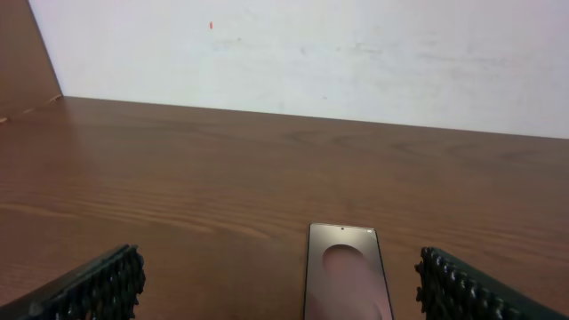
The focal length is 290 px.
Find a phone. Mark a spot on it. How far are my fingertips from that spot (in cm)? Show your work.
Where the fingertips would meet: at (284, 262), depth ≈ 9.5 cm
Phone: at (347, 294), depth ≈ 26.5 cm
Forward = object depth − fingertip depth = 26.5 − 9.5 = 17.0 cm
Right of the fingertips ≈ 5.7 cm
Down from the fingertips ≈ 9.0 cm
Straight-line distance = √(forward² + right² + down²) = √(17.0² + 5.7² + 9.0²) = 20.1 cm
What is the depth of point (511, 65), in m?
0.547
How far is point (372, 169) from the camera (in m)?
0.459
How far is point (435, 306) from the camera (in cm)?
8.7
